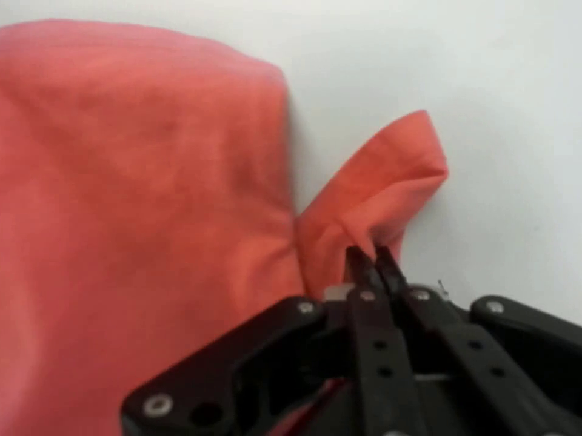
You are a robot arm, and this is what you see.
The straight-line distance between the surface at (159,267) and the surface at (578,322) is 180 mm.
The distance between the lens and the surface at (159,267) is 164 mm.
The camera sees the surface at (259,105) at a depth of 165 mm.
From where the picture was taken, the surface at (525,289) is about 194 mm away.
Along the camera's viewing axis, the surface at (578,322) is 197 mm out.
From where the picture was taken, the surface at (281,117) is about 168 mm away.
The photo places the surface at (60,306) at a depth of 158 mm.
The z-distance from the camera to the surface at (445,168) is 159 mm.
